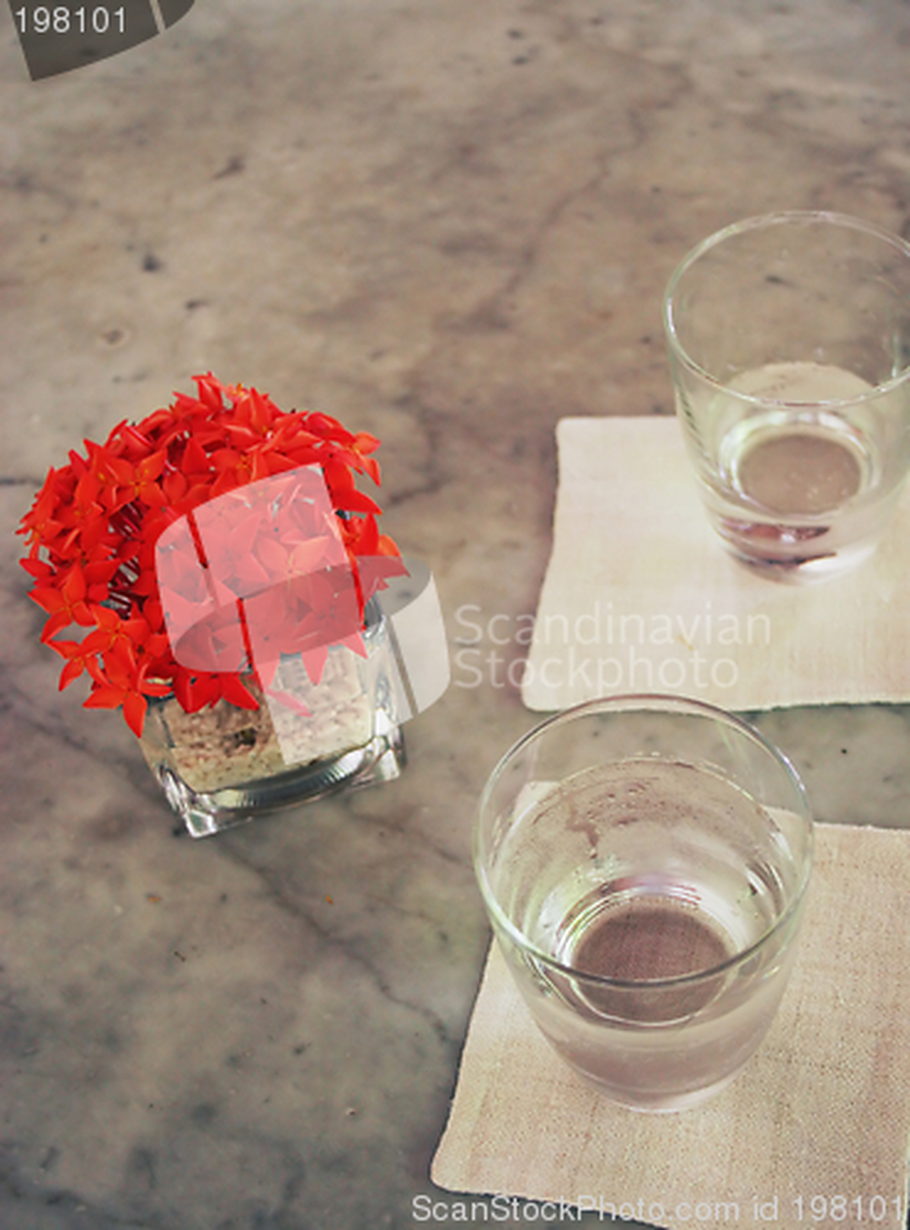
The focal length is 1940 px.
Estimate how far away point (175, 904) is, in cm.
53.7
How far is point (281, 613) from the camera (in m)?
0.470
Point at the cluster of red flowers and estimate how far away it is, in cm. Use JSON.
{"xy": [158, 493], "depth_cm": 47.0}
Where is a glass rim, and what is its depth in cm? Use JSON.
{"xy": [640, 709], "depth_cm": 49.0}
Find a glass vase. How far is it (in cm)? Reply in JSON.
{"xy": [281, 741], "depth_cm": 51.3}
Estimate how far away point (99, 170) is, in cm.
75.7
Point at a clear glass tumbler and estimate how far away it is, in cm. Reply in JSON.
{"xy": [648, 889], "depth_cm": 50.5}
